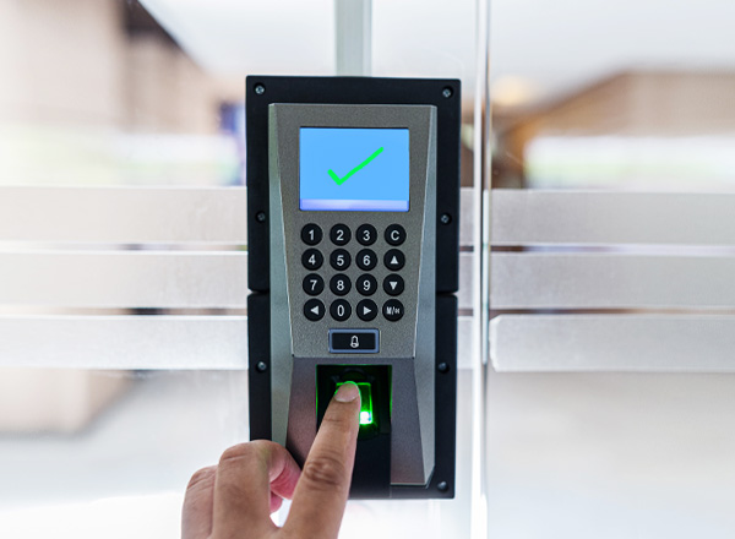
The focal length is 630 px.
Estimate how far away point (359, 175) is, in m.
0.293
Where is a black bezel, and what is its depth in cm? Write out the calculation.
Location: (444, 241)
Endpoints: (333, 80), (403, 495)
Size in pixels = √((403 - 333)² + (495 - 80)²) = 421 px
True size ≈ 20.5 cm
Depth = focal length · true size / size in pixels = 630 · 20.5 / 421 = 30.7 cm
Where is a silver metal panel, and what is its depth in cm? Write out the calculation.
Location: (409, 299)
Endpoints: (343, 108), (395, 483)
Size in pixels = √((395 - 343)² + (483 - 108)²) = 379 px
True size ≈ 17.6 cm
Depth = focal length · true size / size in pixels = 630 · 17.6 / 379 = 29.3 cm
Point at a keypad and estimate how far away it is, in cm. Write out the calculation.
Location: (361, 273)
Endpoints: (305, 271), (403, 276)
Size in pixels = √((403 - 305)² + (276 - 271)²) = 98 px
True size ≈ 4.5 cm
Depth = focal length · true size / size in pixels = 630 · 4.5 / 98 = 28.9 cm
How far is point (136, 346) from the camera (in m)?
0.424
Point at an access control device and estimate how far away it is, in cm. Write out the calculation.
Location: (355, 271)
Endpoints: (341, 80), (374, 495)
Size in pixels = √((374 - 341)² + (495 - 80)²) = 416 px
True size ≈ 19.5 cm
Depth = focal length · true size / size in pixels = 630 · 19.5 / 416 = 29.5 cm
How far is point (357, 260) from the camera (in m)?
0.291
